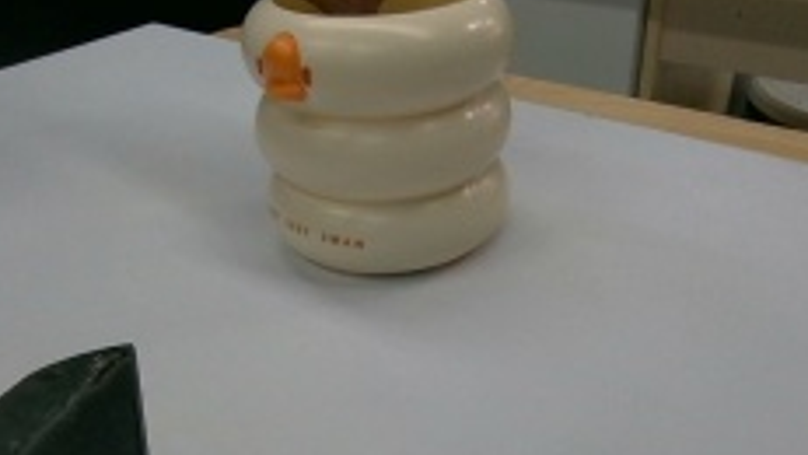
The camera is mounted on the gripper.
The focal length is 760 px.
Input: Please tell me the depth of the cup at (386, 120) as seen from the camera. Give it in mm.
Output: 268 millimetres.
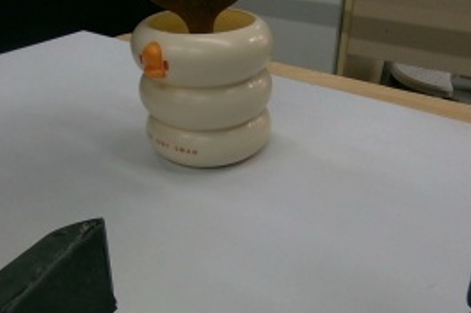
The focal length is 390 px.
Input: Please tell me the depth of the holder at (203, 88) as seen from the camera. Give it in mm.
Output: 261 millimetres.
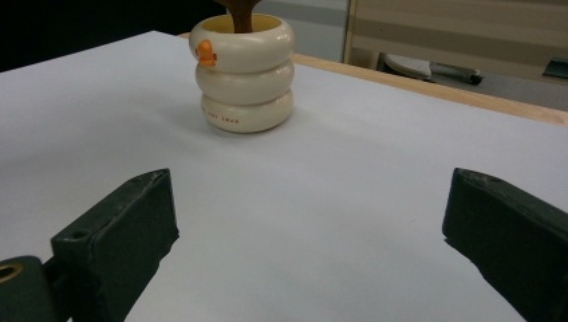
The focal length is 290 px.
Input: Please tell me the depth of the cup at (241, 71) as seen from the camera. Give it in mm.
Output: 261 millimetres.
